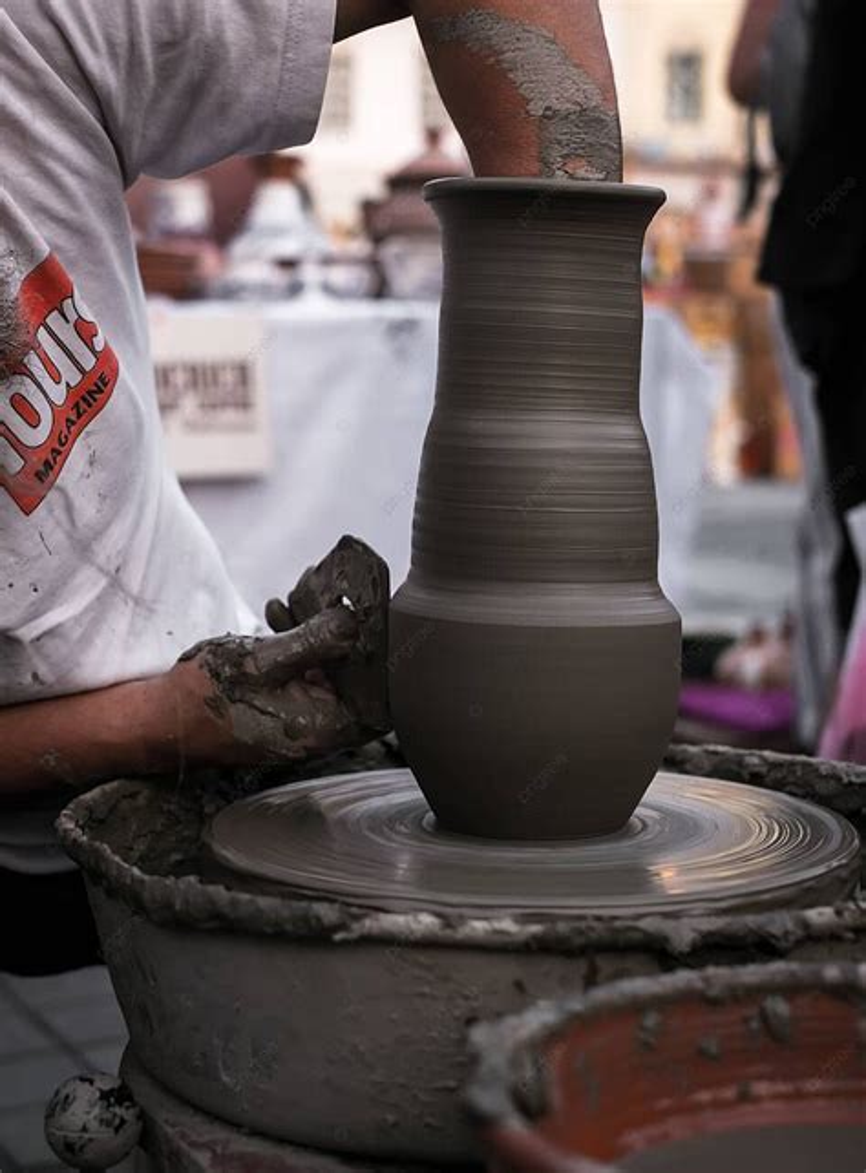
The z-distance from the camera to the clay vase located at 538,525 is one hundred thirty-three centimetres.
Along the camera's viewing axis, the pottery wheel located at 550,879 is one hundred twenty-nine centimetres out.
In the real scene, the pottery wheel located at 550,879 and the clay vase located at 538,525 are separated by seventeen centimetres, point to point.
